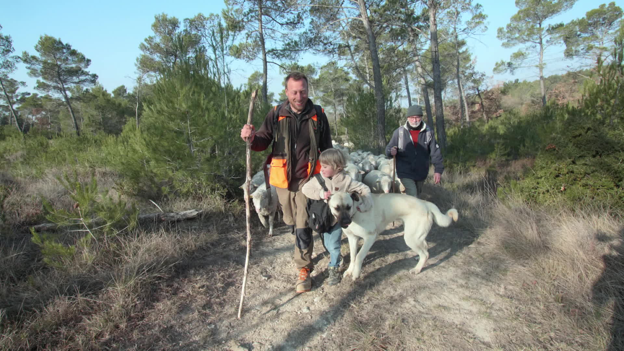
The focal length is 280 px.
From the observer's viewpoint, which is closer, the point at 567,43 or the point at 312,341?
the point at 312,341

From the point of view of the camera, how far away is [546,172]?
4195mm

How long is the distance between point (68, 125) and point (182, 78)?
28.4 meters

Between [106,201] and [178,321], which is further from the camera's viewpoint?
[106,201]

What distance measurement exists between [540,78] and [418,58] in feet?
61.1

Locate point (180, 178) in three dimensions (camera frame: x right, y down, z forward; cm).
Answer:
(-224, 5, 479)

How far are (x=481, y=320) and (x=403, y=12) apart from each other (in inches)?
431

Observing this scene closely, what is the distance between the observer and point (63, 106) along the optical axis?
25266 mm

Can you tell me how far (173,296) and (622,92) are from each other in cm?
705

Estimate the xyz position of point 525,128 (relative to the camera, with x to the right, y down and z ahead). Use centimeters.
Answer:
(770, -170, 1015)

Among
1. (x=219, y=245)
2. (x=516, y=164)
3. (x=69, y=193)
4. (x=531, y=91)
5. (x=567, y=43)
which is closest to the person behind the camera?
(x=219, y=245)

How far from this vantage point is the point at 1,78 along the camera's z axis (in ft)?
65.4

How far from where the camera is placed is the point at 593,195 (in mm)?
3770

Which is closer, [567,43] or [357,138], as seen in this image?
[357,138]

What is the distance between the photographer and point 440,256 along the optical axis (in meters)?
3.63

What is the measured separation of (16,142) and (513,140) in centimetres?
1737

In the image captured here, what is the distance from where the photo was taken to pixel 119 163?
5.08m

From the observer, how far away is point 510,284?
2.86 m

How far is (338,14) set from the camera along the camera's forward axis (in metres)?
10.9

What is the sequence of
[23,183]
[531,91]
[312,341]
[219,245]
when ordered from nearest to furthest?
[312,341] → [219,245] → [23,183] → [531,91]

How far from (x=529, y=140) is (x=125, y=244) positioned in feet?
33.5

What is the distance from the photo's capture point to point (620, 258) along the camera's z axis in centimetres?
271

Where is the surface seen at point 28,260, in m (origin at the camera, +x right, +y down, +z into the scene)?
(-3.13, 0.94, 3.11)
